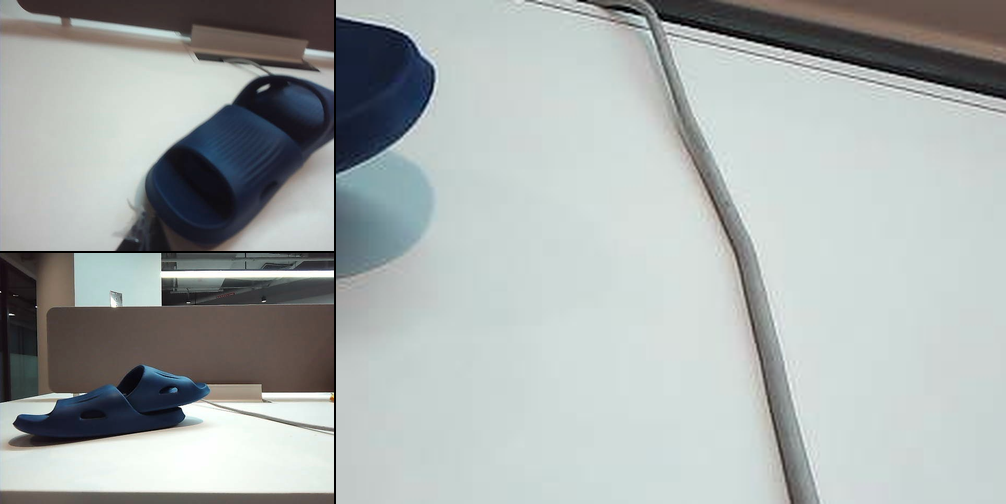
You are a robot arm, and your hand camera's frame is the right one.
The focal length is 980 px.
Question: What's farther from the viewpoint: point (811, 270) or point (588, 113)?
Answer: point (588, 113)

Question: Range to point (718, 272)?
Answer: 15.3 inches

Question: Need depth of point (377, 411) from the camera.
Answer: 12.3 inches

Question: Is point (391, 435) further away from the camera than point (488, 275)? Yes or no?
Answer: no

Question: How far is point (636, 383) from where the picture was taken?
Answer: 13.1 inches

Question: What's the distance between point (391, 435) and point (488, 275)?
Answer: 3.4 inches

